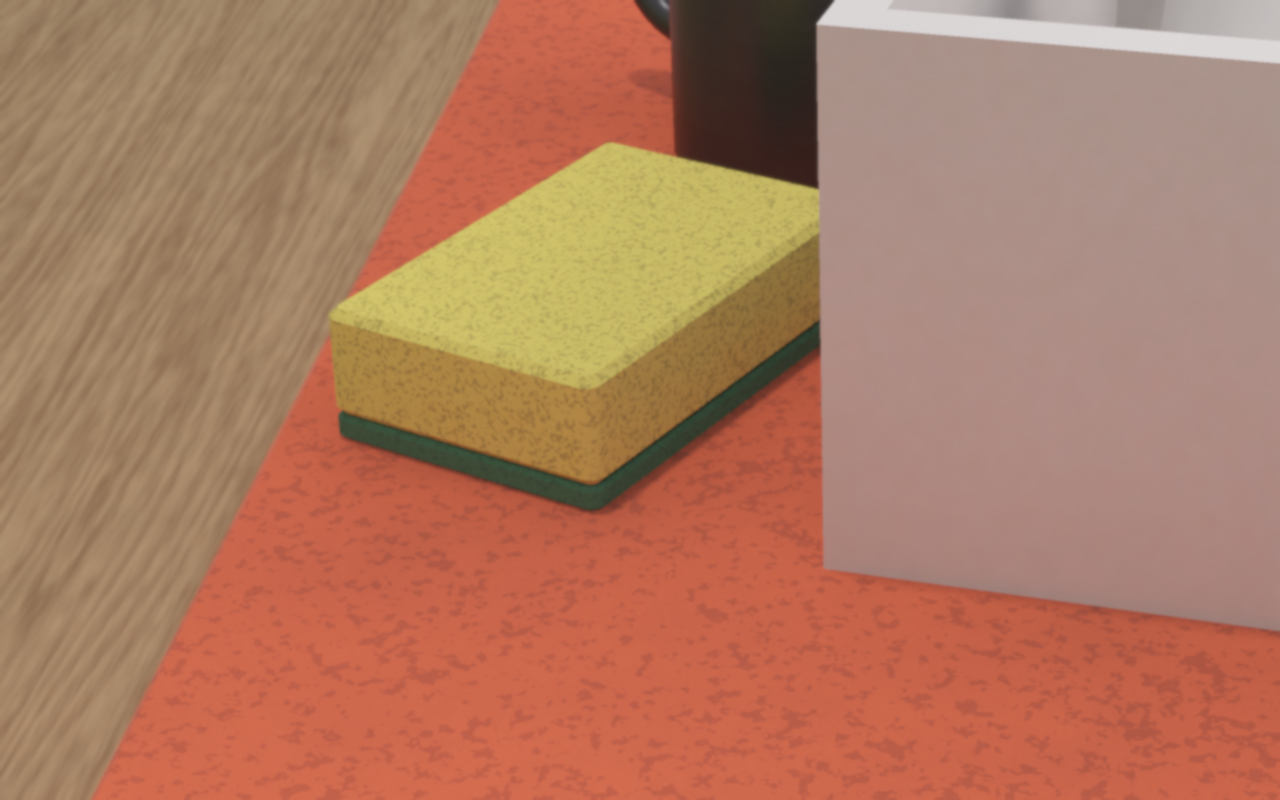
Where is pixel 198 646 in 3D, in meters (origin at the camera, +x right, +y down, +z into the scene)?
(-0.089, 0.050, 0.648)

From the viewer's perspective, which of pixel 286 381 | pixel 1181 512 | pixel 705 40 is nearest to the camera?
pixel 1181 512

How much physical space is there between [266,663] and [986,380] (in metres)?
0.154

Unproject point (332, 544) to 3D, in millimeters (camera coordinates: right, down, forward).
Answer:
(-65, 31, 683)

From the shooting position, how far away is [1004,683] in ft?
2.050

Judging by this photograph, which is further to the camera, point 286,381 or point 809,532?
point 286,381

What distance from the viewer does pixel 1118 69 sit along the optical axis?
23.46 inches

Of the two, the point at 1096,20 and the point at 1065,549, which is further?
the point at 1096,20

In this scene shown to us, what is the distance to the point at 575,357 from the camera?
68.6 cm

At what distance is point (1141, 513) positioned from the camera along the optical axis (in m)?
0.637

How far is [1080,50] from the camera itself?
597mm

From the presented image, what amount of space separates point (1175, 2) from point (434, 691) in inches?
8.20

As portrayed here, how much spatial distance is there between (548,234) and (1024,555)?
0.153 m

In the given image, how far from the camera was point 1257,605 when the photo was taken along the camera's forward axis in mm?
637

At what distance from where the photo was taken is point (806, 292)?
0.745m

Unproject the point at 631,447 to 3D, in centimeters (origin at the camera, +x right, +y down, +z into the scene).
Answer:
(-0.2, 1.0, 69.5)

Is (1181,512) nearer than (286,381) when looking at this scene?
Yes

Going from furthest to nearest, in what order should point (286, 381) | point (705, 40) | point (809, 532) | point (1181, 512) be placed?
point (286, 381) > point (705, 40) > point (809, 532) > point (1181, 512)

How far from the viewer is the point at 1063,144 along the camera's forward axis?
1.989ft

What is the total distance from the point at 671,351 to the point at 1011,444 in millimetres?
93

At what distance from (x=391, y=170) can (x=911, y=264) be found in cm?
204.3

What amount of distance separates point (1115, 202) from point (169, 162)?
2134 mm

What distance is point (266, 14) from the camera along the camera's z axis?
117.62 inches
